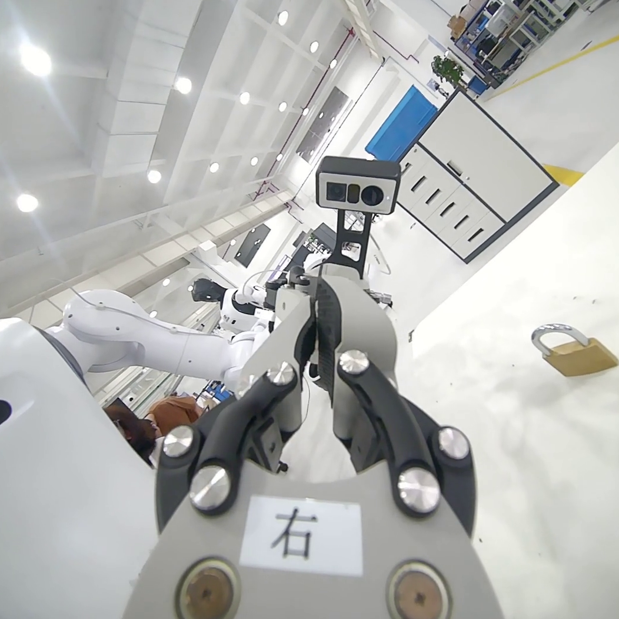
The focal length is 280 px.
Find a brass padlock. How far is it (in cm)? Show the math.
Location: (575, 355)
Edges: (532, 332), (604, 370)
Size in the image = sqrt((604 - 532)^2 + (370 - 332)^2) = 81 px
Actual size ≈ 6.4 cm
Depth = focal length * actual size / size in the image = 280 * 6.4 / 81 = 22.1 cm
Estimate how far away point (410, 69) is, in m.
5.038
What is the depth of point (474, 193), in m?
1.807
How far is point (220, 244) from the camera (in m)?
5.336
